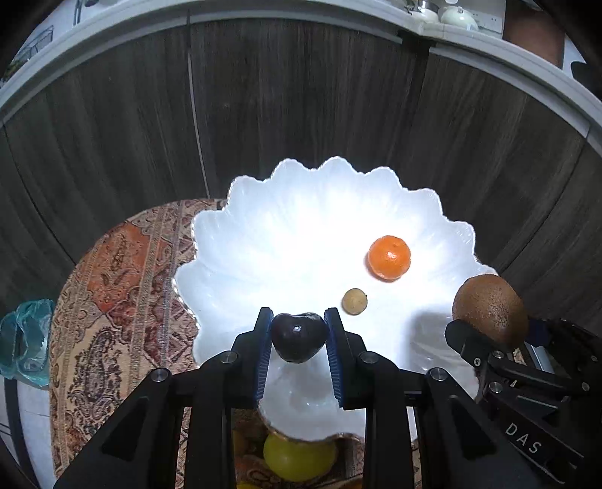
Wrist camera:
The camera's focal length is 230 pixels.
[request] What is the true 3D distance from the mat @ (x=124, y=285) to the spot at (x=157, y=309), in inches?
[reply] approximately 2 in
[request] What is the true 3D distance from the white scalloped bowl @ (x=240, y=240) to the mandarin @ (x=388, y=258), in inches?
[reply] approximately 6 in
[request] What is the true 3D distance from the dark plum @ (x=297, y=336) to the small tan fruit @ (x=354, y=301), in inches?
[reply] approximately 4 in
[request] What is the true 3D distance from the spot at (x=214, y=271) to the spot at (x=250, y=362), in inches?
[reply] approximately 5 in
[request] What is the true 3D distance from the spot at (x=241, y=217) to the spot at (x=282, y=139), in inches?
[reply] approximately 10 in
